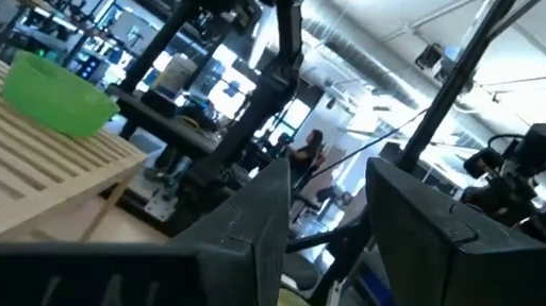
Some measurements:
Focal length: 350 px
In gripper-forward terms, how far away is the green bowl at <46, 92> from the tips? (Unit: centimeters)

That'd be 24 cm.

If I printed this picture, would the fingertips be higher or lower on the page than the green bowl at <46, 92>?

The fingertips are lower in the picture.

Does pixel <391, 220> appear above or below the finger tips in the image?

Pixel <391, 220> appears below the finger tips in the image.

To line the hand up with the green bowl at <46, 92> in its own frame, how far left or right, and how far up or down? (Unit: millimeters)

You'd move 267 mm to the left and 39 mm down.

